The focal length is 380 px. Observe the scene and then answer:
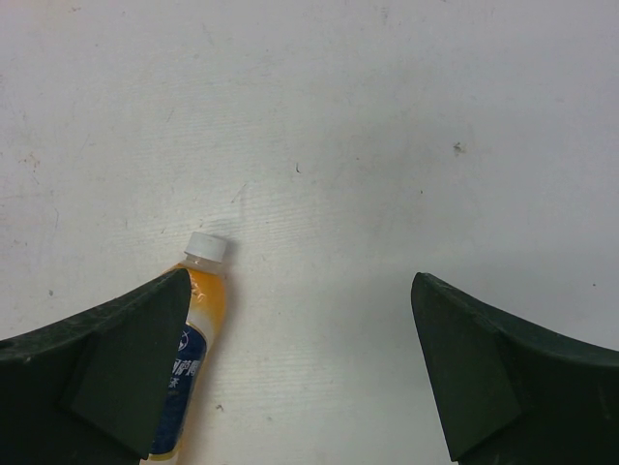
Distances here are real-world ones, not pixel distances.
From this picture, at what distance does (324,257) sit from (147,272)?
6.37 inches

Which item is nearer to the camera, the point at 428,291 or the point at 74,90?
the point at 428,291

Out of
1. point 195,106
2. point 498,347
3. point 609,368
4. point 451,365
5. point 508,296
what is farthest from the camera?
point 195,106

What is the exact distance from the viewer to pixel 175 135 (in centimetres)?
35.2

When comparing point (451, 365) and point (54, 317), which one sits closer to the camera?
point (451, 365)

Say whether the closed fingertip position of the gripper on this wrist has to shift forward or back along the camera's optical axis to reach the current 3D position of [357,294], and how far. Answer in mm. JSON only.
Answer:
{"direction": "forward", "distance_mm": 186}

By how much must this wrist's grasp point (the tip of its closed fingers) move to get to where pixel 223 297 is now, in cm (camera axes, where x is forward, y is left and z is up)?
(16.5, 6.6, -3.6)

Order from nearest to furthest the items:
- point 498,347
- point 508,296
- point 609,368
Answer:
point 609,368
point 498,347
point 508,296

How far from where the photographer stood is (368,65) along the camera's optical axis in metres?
0.345

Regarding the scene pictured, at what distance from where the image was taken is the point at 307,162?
0.344m

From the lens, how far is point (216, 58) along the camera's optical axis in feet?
1.160

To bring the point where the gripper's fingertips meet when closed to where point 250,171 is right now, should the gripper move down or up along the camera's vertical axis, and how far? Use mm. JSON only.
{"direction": "up", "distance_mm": 72}

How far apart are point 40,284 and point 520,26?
0.500 meters

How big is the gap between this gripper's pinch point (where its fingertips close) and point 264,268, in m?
0.195

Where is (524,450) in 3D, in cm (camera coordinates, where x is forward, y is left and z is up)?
(7.6, -4.4, -4.4)

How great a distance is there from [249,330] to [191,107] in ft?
0.693

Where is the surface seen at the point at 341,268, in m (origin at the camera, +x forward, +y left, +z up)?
(0.337, -0.030, -0.033)

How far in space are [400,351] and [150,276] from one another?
9.20 inches

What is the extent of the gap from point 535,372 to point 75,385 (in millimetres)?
89

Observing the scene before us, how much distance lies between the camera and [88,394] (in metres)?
0.079

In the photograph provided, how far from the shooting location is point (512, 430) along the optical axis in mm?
77

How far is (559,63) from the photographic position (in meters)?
0.336

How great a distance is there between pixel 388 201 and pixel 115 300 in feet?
0.876

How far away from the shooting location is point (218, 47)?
0.354 meters

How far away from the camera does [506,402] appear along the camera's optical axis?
0.080m

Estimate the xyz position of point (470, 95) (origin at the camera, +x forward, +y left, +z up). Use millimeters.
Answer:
(339, -146, 122)

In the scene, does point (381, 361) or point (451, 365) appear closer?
point (451, 365)
